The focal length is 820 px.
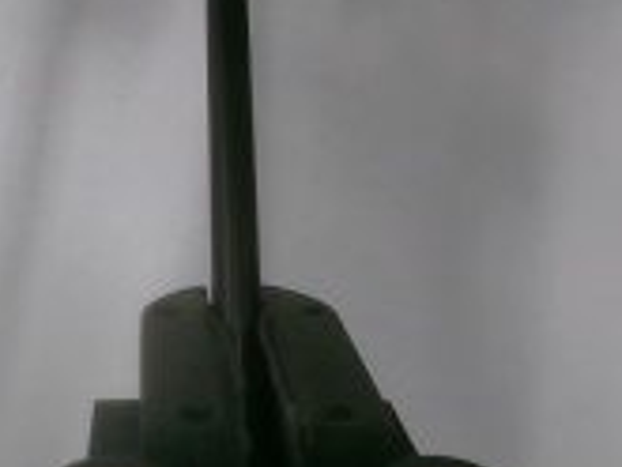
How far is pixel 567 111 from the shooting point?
18.3 cm

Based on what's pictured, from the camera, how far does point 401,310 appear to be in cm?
15.7

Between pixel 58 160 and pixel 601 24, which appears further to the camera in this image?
pixel 601 24

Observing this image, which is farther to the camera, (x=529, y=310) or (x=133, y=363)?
(x=529, y=310)

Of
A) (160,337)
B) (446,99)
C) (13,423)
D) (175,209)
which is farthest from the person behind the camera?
(446,99)

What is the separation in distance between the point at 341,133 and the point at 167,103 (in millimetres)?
34

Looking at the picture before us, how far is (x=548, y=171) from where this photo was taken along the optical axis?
0.177m

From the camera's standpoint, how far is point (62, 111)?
0.494 ft

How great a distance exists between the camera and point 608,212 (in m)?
0.177

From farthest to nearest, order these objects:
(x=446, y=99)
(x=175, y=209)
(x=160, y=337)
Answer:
(x=446, y=99) > (x=175, y=209) > (x=160, y=337)

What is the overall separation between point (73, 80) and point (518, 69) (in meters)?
0.092

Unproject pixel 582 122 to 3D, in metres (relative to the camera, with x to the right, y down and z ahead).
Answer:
(0.054, -0.022, 0.183)

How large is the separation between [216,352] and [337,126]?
8.2cm

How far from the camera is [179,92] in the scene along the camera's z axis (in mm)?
159

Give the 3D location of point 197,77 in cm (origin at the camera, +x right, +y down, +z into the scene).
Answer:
(-2.3, -3.0, 16.2)

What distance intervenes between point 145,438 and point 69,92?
0.307 feet

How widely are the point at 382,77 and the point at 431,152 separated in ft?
0.060

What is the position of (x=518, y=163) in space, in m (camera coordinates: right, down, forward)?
(0.040, -0.013, 0.175)

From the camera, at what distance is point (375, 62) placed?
0.571 ft

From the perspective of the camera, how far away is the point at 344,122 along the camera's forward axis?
0.167 metres

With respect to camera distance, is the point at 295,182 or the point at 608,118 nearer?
the point at 295,182

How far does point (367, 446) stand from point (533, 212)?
0.105m

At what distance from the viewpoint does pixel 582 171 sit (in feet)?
0.587
